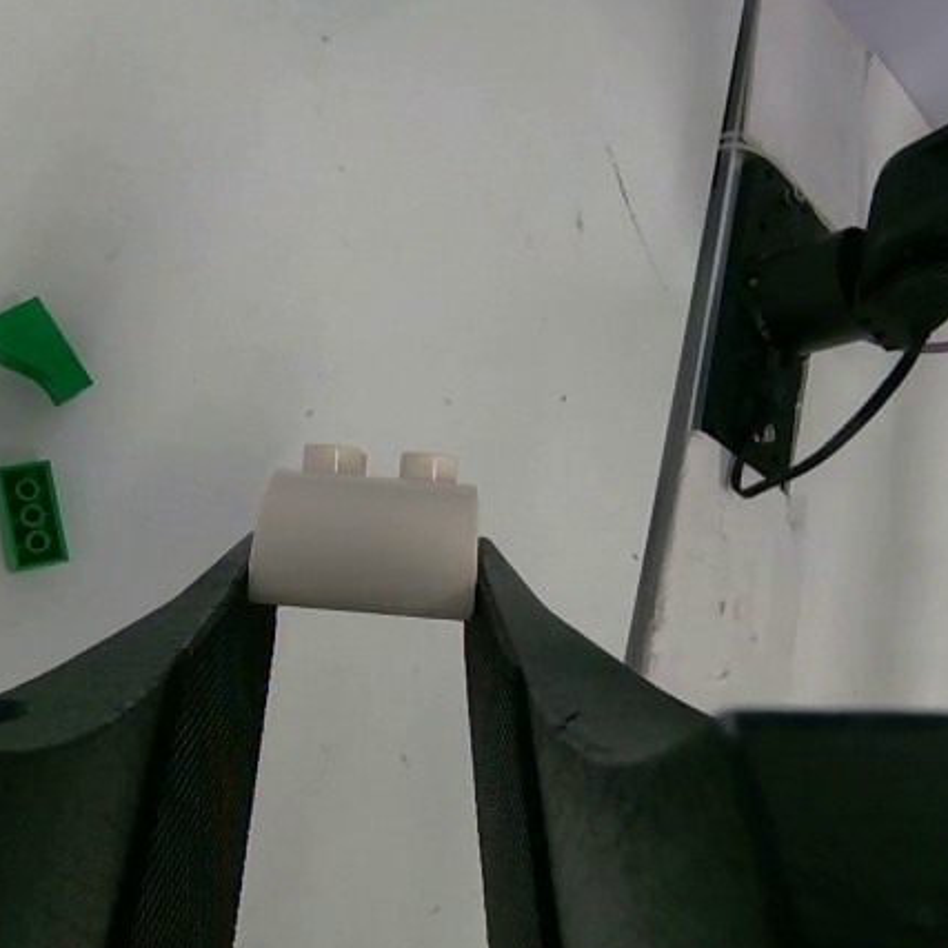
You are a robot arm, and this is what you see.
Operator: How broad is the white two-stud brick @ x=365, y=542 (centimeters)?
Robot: Looks like 2.0 centimeters.
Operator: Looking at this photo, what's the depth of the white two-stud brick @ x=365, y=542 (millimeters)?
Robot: The depth is 121 millimeters.
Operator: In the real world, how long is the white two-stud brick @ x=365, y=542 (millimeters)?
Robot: My estimate is 31 millimeters.
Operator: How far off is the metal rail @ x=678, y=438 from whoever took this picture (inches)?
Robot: It's roughly 18.2 inches from the lens.
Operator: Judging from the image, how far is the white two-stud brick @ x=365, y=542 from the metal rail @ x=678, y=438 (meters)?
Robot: About 0.375 meters apart.
